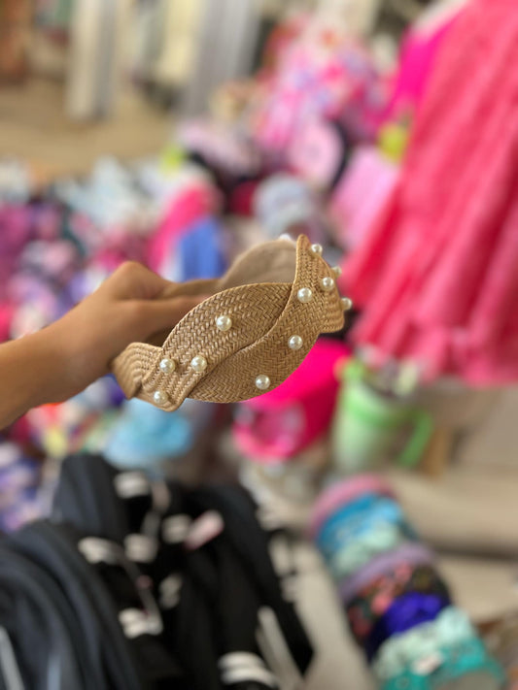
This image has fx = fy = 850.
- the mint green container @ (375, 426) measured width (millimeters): 160
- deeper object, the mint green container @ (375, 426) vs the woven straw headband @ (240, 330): mint green container
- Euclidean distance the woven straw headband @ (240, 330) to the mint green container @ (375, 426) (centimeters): 98.5
